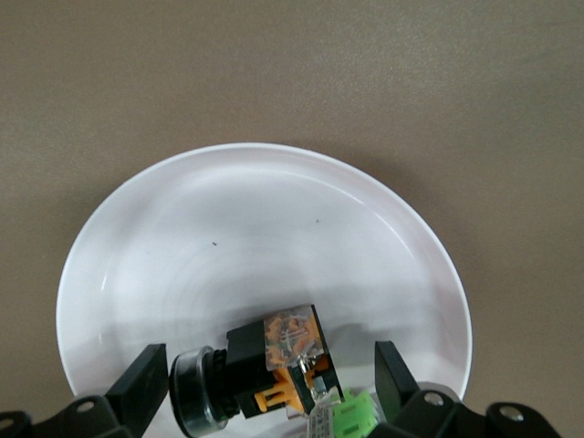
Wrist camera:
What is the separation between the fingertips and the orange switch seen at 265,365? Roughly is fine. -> 1 in.
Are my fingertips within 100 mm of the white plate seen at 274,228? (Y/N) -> Y.
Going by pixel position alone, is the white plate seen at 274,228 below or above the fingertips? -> Above.
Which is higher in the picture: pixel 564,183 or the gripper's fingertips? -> Pixel 564,183.
